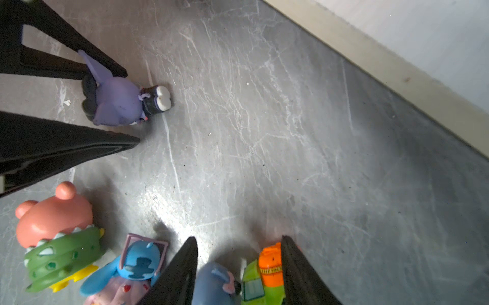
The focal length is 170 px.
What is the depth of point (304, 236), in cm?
12.7
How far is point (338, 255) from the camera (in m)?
0.122
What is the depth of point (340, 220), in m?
0.125
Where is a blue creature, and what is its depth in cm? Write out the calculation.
Location: (116, 104)
Opposite edges: (104, 124), (124, 78)
Apparent span = √((124 − 104)² + (124 − 78)²) = 50 px
Real span ≈ 3.9 cm
Depth = focal length × real span ÷ apparent span = 170 × 3.9 ÷ 50 = 13.3 cm
